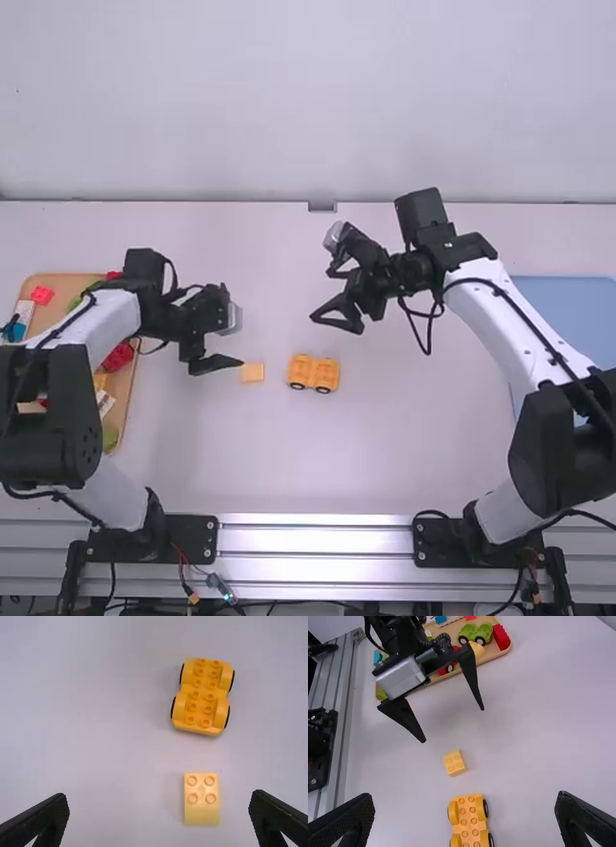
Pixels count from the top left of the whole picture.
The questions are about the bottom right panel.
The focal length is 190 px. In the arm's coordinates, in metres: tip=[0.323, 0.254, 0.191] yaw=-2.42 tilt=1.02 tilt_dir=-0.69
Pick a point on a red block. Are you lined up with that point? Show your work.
Red block: at (501, 638)
Going straight down, the gripper lands at: (502, 832)
Error right in the image ~ 0.048 m
Error up in the image ~ 0.406 m
Image right, in the arm's axes = (cos(yaw), sin(yaw)) = (cos(-2.42), sin(-2.42)) = (-0.751, -0.661)
Image up, in the arm's axes = (-sin(yaw), cos(yaw)) = (0.661, -0.751)
Move = error right * image right + error up * image up = 0.048 * (-0.751, -0.661) + 0.406 * (0.661, -0.751) = (0.232, -0.337) m
Target = tip + move = (0.323, 0.254) + (0.232, -0.337) = (0.555, -0.083) m
Distance to move = sqrt(0.232**2 + (-0.337)**2) = 0.409 m
Lined up (within 0.02 m)? 0.409 >= 0.02, so no
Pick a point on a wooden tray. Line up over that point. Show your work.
Wooden tray: at (497, 655)
Going straight down, the gripper lands at: (502, 832)
Error right in the image ~ 0.033 m, after correcting for the viewing angle (in raw pixels, the point is left of the landing spot)
Error up in the image ~ 0.380 m
Image right, in the arm's axes = (cos(yaw), sin(yaw)) = (cos(-2.42), sin(-2.42)) = (-0.751, -0.661)
Image up, in the arm's axes = (-sin(yaw), cos(yaw)) = (0.661, -0.751)
Move = error right * image right + error up * image up = 0.033 * (-0.751, -0.661) + 0.380 * (0.661, -0.751) = (0.226, -0.307) m
Target = tip + move = (0.323, 0.254) + (0.226, -0.307) = (0.549, -0.053) m
Distance to move = sqrt(0.226**2 + (-0.307)**2) = 0.381 m
Lined up already (within 0.02 m)? 0.381 >= 0.02, so no
